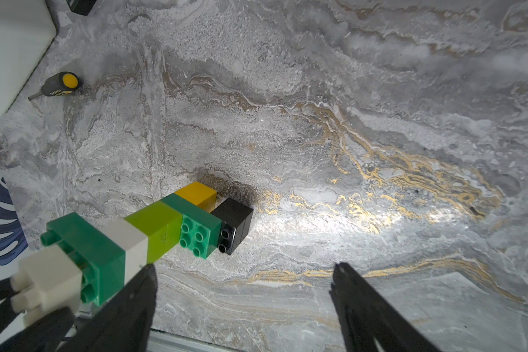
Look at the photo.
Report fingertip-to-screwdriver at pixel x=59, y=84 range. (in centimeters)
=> 36.9 centimetres
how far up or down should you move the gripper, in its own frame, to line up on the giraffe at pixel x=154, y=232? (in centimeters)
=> Down 4.9 centimetres
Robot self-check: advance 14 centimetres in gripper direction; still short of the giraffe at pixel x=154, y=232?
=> No
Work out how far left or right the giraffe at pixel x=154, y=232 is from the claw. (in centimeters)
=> Left 7.9 centimetres
